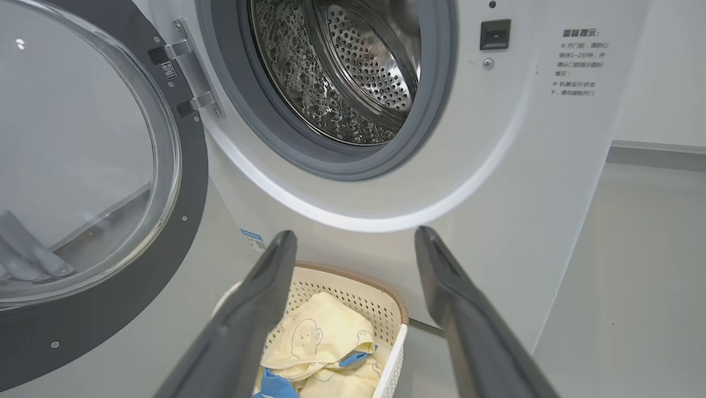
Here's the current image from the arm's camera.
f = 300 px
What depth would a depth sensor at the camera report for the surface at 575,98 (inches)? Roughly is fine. Approx. 8 inches.
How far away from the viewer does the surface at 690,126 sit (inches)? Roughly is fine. Approx. 25 inches.
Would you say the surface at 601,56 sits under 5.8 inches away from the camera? No.
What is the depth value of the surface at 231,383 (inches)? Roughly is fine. Approx. 2 inches.
